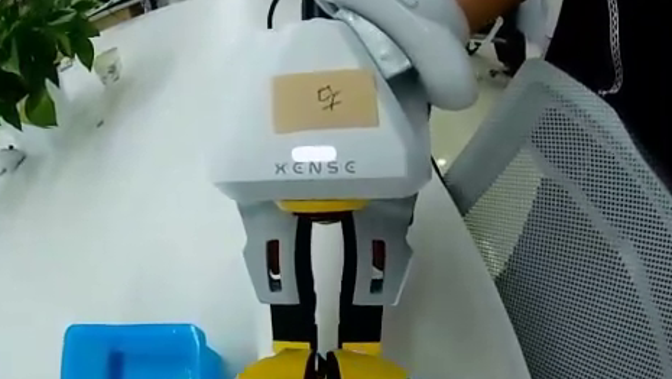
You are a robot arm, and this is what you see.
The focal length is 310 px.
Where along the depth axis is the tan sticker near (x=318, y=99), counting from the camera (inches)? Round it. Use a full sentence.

The tan sticker near (x=318, y=99) lies at roughly 3 inches from the camera.

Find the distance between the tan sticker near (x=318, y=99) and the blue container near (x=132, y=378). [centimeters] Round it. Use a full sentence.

The actual distance between the tan sticker near (x=318, y=99) and the blue container near (x=132, y=378) is close to 25 centimeters.

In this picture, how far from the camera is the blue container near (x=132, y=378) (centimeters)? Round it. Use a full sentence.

The range from the camera to the blue container near (x=132, y=378) is 18 centimeters.

